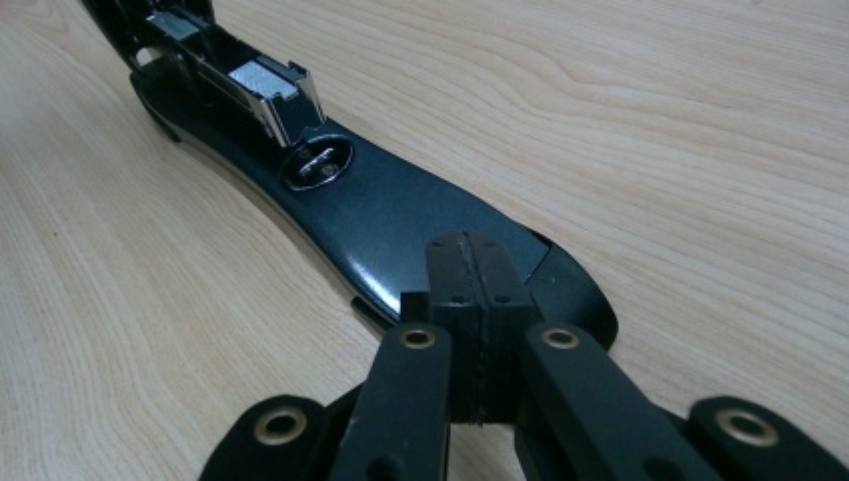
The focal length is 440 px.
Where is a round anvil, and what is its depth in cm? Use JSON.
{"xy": [319, 161], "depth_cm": 15.3}
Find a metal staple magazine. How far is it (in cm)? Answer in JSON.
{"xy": [261, 85], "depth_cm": 13.9}
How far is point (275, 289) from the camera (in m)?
0.144
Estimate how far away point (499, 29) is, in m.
0.223
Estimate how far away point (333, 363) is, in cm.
12.5
